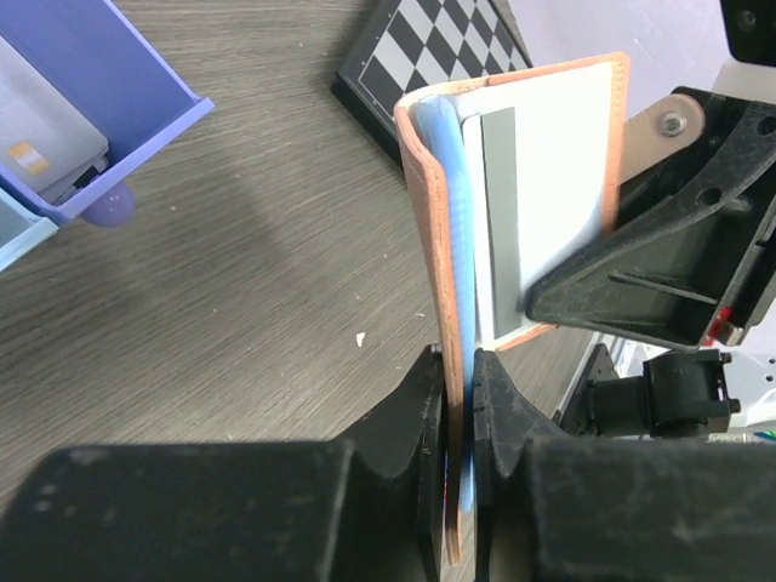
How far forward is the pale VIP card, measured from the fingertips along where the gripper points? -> 9.2 centimeters ahead.
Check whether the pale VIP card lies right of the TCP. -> no
